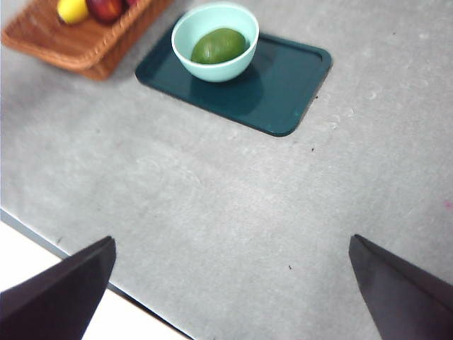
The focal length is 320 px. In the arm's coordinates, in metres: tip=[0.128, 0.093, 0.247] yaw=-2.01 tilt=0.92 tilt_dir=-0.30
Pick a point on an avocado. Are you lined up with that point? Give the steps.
Avocado: at (217, 45)
Spot straight below the gripper: (271, 315)
Error right in the picture ≈ -0.049 m
Error up in the picture ≈ 0.326 m
Picture right, in the arm's axes = (cos(yaw), sin(yaw)) = (cos(-2.01), sin(-2.01)) = (-0.425, -0.905)
Picture up, in the arm's axes = (-sin(yaw), cos(yaw)) = (0.905, -0.425)
Move = error right · picture right + error up · picture up = -0.049 · (-0.425, -0.905) + 0.326 · (0.905, -0.425) = (0.316, -0.094) m
Goal = tip + move = (0.128, 0.093) + (0.316, -0.094) = (0.444, -0.001) m
Distance to move = √(0.316² + (-0.094)²) = 0.330 m
Lined up (within 0.02 m)? 0.330 ≥ 0.02, so no
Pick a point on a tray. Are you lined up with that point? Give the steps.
Tray: at (283, 84)
Spot straight below the gripper: (271, 315)
Error right in the picture ≈ 0.035 m
Error up in the picture ≈ 0.297 m
Picture right, in the arm's axes = (cos(yaw), sin(yaw)) = (cos(-2.01), sin(-2.01)) = (-0.425, -0.905)
Picture up, in the arm's axes = (-sin(yaw), cos(yaw)) = (0.905, -0.425)
Move = error right · picture right + error up · picture up = 0.035 · (-0.425, -0.905) + 0.297 · (0.905, -0.425) = (0.254, -0.158) m
Goal = tip + move = (0.128, 0.093) + (0.254, -0.158) = (0.382, -0.065) m
Distance to move = √(0.254² + (-0.158)²) = 0.299 m
Lined up (within 0.02 m)? 0.299 ≥ 0.02, so no
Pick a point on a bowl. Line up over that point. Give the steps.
Bowl: at (186, 32)
Spot straight below the gripper: (271, 315)
Error right in the picture ≈ -0.095 m
Error up in the picture ≈ 0.359 m
Picture right, in the arm's axes = (cos(yaw), sin(yaw)) = (cos(-2.01), sin(-2.01)) = (-0.425, -0.905)
Picture up, in the arm's axes = (-sin(yaw), cos(yaw)) = (0.905, -0.425)
Move = error right · picture right + error up · picture up = -0.095 · (-0.425, -0.905) + 0.359 · (0.905, -0.425) = (0.365, -0.067) m
Goal = tip + move = (0.128, 0.093) + (0.365, -0.067) = (0.493, 0.026) m
Distance to move = √(0.365² + (-0.067)²) = 0.371 m
Lined up before the move (within 0.02 m)? 0.371 ≥ 0.02, so no
